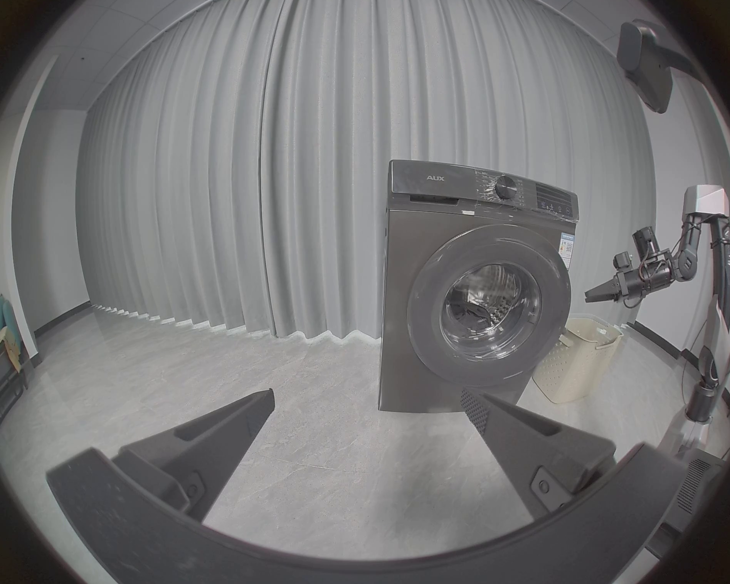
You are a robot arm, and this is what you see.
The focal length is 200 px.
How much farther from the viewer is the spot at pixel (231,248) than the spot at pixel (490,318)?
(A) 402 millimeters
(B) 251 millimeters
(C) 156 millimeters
A
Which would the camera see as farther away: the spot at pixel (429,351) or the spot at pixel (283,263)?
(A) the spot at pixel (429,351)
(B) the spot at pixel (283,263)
B
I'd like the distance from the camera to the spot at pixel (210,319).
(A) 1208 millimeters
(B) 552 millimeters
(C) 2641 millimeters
A
